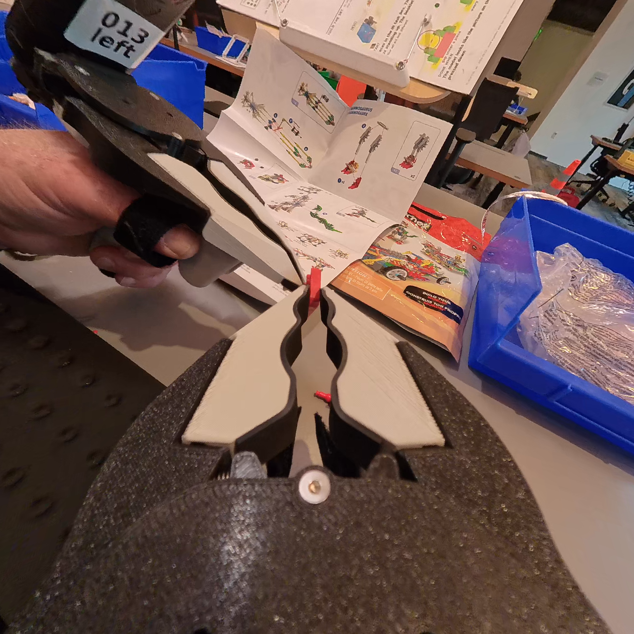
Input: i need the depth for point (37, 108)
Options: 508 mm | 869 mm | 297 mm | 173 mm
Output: 297 mm
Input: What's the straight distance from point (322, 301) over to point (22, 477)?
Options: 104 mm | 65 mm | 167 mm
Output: 167 mm
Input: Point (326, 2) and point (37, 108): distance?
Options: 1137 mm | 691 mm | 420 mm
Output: 420 mm
